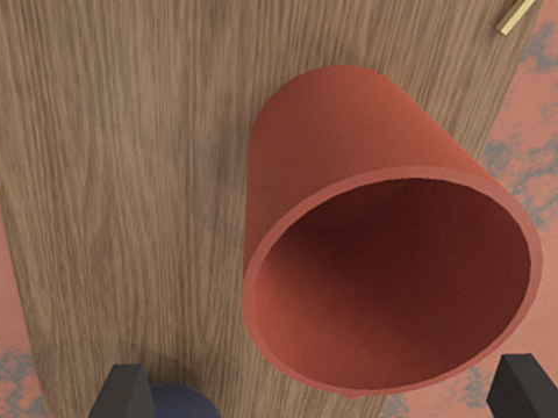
viewer distance to the mug at (x=379, y=246) (inches) = 7.6
dist the point at (x=255, y=216) to the mug at (x=379, y=246) (inches) = 3.5
measured depth of the point at (x=384, y=70) (inches) = 7.2
the point at (x=394, y=12) z distance from camera (inches) = 6.7
Euclidean the point at (x=161, y=268)–the point at (x=136, y=6) (inches) = 5.0
camera range to the point at (x=136, y=6) (inches) = 6.5
